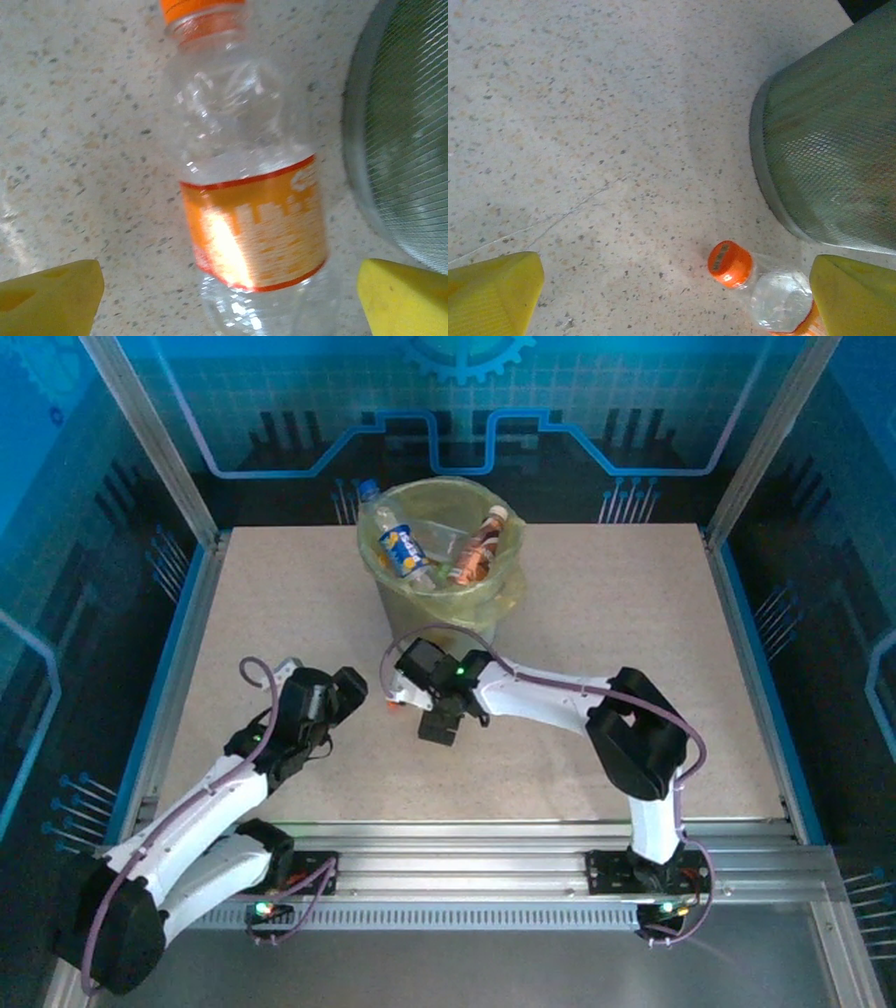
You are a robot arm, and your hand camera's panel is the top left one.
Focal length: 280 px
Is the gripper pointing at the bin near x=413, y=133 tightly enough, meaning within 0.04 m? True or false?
false
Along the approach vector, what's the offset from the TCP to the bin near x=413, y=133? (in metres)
~0.054 m
